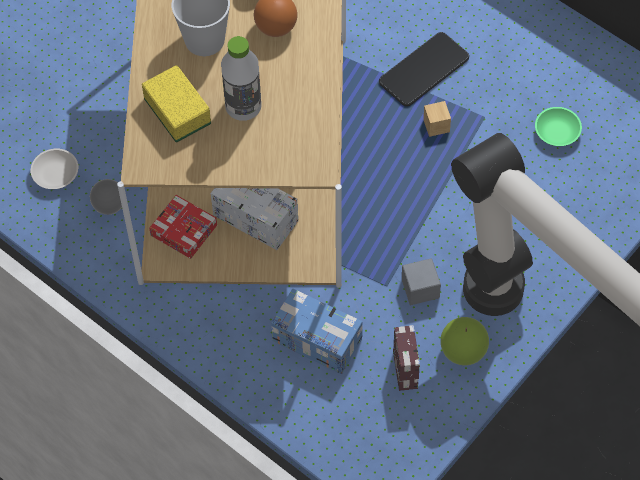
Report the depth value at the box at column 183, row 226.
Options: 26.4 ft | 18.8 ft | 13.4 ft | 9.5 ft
9.5 ft
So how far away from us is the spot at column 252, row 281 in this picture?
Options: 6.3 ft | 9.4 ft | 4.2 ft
9.4 ft
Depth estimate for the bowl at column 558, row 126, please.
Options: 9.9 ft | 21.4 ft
9.9 ft
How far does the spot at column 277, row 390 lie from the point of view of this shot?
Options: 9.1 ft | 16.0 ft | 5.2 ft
9.1 ft
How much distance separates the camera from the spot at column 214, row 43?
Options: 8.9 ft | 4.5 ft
8.9 ft
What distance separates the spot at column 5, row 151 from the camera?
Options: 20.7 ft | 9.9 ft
9.9 ft
